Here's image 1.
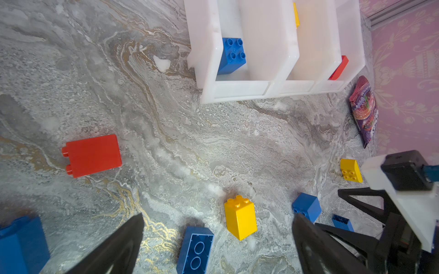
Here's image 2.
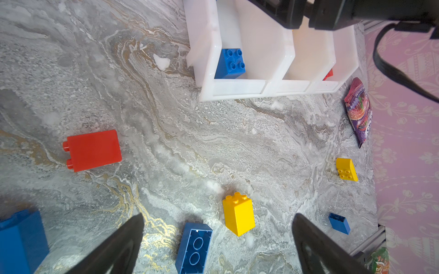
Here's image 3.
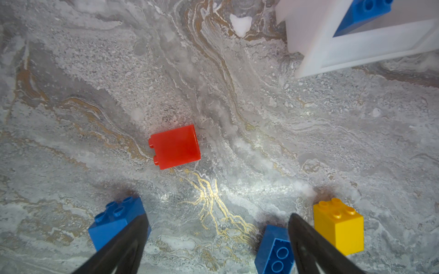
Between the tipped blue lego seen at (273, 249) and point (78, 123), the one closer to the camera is point (78, 123).
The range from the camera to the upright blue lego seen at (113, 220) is 129 mm.
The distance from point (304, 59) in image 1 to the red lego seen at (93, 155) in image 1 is 361 mm.
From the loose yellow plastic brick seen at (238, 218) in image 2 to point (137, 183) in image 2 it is 137 mm.
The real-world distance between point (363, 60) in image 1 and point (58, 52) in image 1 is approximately 493 mm.
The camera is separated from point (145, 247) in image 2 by 181 mm.
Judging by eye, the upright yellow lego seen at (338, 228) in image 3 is 155 mm from the camera.
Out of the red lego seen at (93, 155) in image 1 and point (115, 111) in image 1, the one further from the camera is point (115, 111) in image 1.
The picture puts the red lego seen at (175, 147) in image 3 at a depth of 140 mm.
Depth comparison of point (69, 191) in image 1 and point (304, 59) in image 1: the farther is point (304, 59) in image 1.
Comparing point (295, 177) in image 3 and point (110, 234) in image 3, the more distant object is point (295, 177) in image 3.
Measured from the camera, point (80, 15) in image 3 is 130 mm away.
